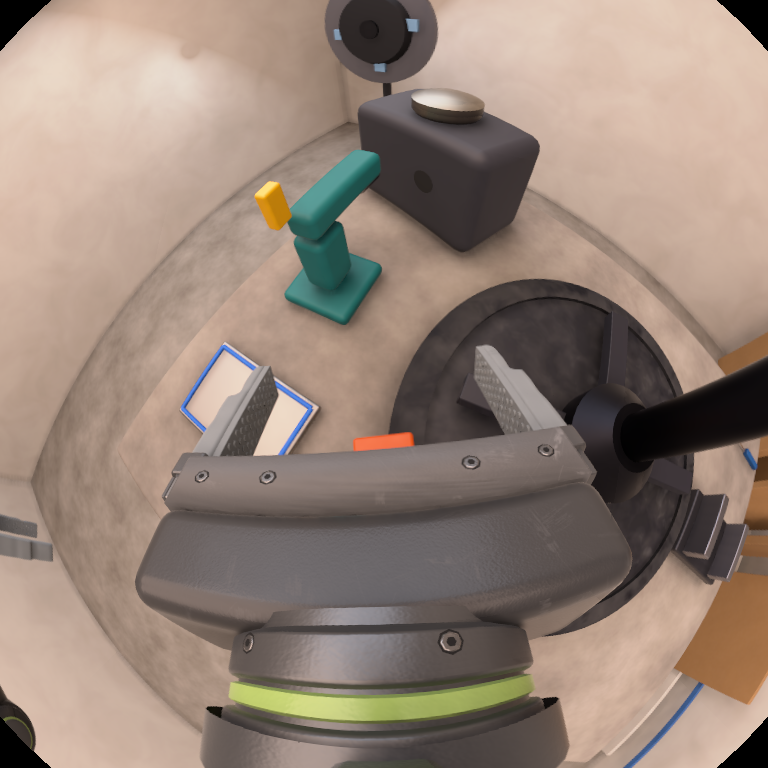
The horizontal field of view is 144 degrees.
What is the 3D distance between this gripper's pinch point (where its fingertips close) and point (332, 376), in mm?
309

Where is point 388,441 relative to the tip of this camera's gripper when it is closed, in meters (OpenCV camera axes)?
(0.010, 0.063, 0.131)

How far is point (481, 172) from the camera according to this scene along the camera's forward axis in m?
0.337

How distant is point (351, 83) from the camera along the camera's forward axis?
1.605 meters

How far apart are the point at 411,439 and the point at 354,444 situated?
0.056 meters

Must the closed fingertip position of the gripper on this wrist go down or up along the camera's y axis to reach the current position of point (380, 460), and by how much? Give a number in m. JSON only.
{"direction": "down", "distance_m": 0.026}

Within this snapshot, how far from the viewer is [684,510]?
1.005ft

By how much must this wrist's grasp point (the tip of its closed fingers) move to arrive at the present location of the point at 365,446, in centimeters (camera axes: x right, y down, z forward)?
(-1.2, 6.8, 13.1)

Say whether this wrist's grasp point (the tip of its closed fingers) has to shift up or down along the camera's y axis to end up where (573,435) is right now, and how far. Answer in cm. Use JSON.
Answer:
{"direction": "down", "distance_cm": 2.4}

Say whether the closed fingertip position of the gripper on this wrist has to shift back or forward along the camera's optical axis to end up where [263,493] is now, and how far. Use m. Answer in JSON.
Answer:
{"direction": "back", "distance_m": 0.097}

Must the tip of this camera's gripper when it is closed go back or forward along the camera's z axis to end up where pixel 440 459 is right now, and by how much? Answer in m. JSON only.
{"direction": "back", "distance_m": 0.091}

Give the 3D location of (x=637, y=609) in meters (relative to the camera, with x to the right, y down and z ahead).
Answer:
(0.466, 0.414, 0.311)

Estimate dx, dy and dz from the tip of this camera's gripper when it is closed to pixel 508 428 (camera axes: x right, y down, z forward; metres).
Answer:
(0.058, 0.026, -0.044)

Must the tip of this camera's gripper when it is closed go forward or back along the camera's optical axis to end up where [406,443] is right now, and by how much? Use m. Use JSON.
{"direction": "forward", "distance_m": 0.129}

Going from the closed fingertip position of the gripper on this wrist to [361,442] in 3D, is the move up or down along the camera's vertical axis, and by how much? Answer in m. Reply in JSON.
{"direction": "down", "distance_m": 0.064}

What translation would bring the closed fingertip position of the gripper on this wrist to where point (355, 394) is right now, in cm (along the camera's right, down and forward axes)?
(-3.7, 2.3, 29.0)

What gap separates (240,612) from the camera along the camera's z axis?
0.133ft

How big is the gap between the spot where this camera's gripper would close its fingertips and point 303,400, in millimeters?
297
